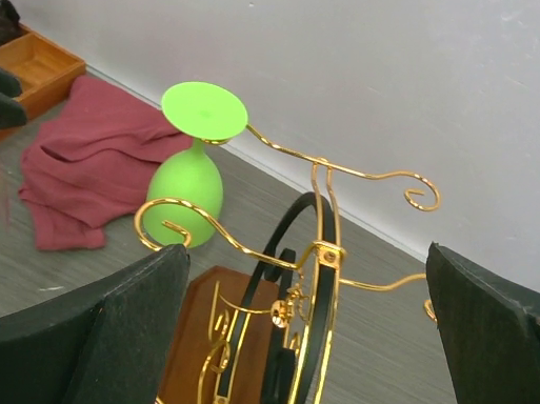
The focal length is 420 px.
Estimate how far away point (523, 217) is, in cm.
62.2
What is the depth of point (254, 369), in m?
0.483
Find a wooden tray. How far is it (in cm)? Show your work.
Location: (46, 69)
Edge pixels: (18, 38), (63, 100)
Span in the image = sqrt((63 - 18)^2 + (100 - 38)^2) = 77 px
Physical span ≈ 10.9 cm
Distance = focal length * physical span / span in the image = 420 * 10.9 / 77 = 59.5 cm
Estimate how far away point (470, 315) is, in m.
0.108
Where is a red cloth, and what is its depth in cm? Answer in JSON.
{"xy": [91, 162], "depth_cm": 55.4}
